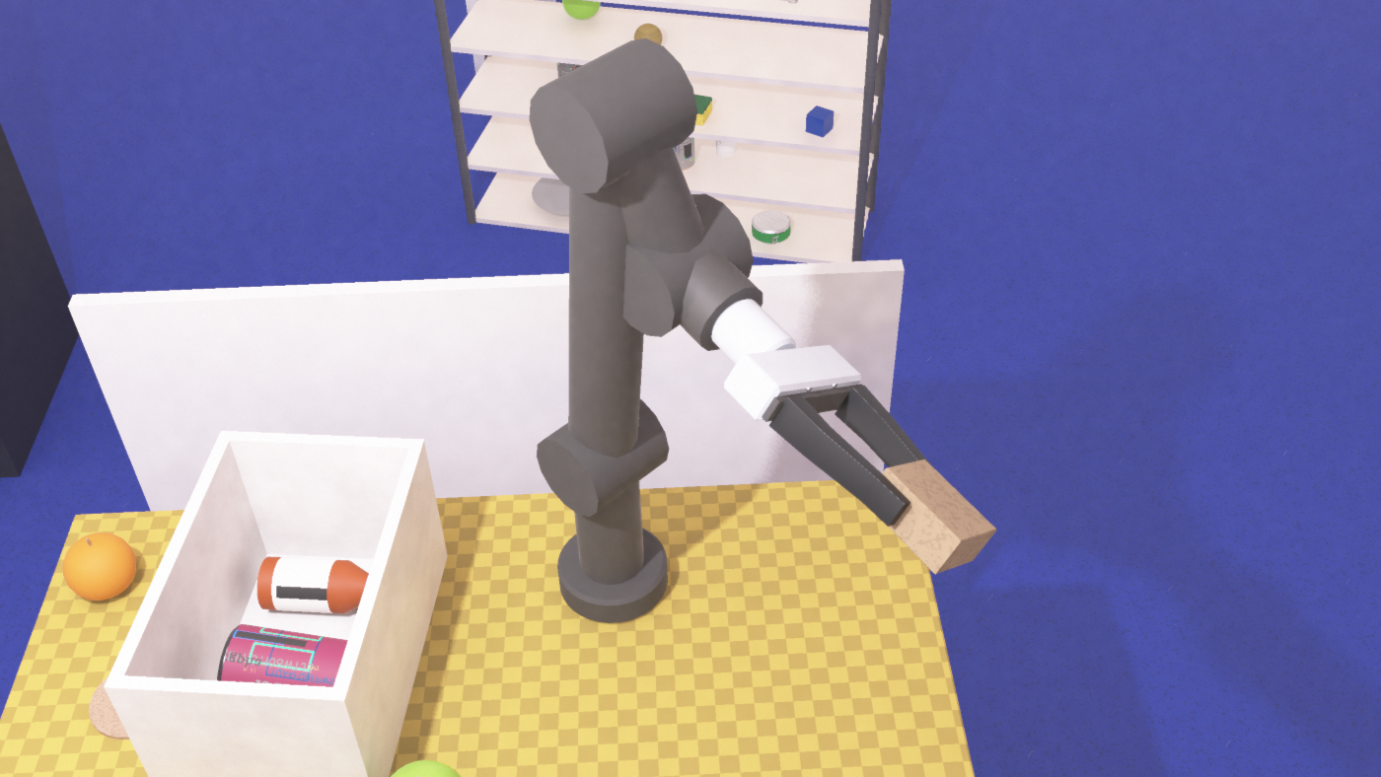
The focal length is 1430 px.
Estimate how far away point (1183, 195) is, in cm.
321.4
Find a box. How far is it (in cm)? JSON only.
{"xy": [937, 518], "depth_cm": 98.7}
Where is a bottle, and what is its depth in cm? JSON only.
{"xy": [310, 585], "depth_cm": 139.7}
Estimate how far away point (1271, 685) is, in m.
2.240
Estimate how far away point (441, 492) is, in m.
1.799
